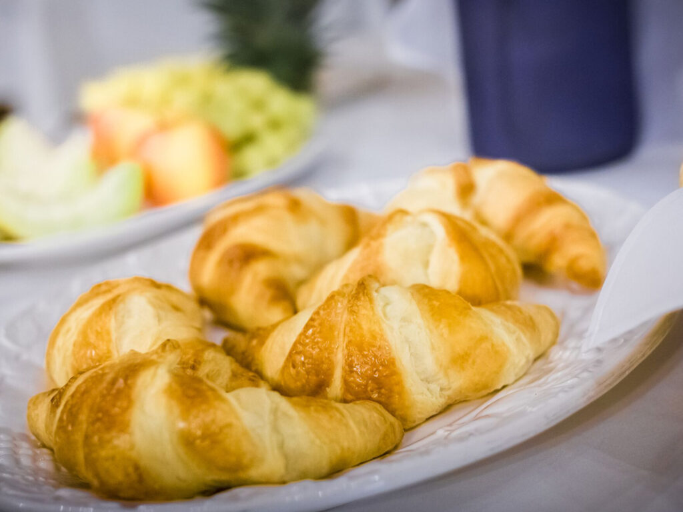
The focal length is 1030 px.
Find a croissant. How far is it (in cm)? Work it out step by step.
Location: (197, 431)
Endpoints: (27, 417), (399, 439)
Apparent size = √((399 − 27)² + (439 − 417)²) = 373 px
Real size ≈ 12.5 cm
Distance = focal length × real size / apparent size = 1030 × 12.5 / 373 = 34.5 cm
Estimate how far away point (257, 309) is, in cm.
46.1
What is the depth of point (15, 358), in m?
0.45
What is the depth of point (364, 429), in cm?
35.6
